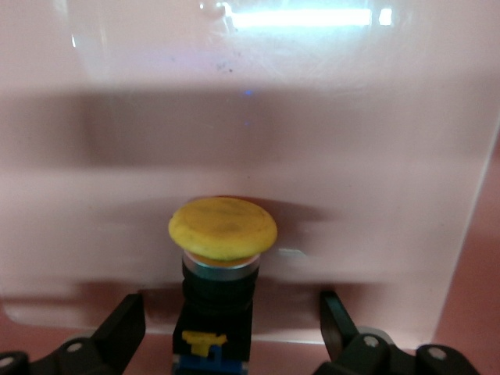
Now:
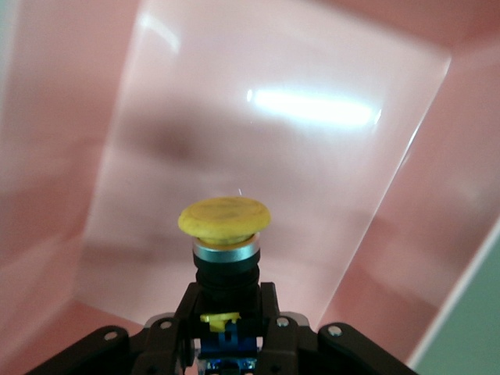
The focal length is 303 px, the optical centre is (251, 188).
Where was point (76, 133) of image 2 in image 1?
out of view
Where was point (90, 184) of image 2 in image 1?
out of view
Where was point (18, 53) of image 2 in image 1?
out of view
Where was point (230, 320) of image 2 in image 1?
moved
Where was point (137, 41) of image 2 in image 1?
out of view
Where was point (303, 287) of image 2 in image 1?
[408, 178]
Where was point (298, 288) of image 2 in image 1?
[397, 185]
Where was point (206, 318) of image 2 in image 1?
moved
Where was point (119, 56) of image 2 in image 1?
out of view
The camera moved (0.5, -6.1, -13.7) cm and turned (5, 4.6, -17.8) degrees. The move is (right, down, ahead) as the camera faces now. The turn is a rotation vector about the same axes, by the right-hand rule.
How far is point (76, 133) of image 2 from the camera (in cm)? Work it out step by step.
In image 1: out of view, so can't triangulate
Depth ≈ 20.2 cm
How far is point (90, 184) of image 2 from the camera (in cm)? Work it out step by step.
In image 1: out of view, so can't triangulate
Depth ≈ 24.0 cm
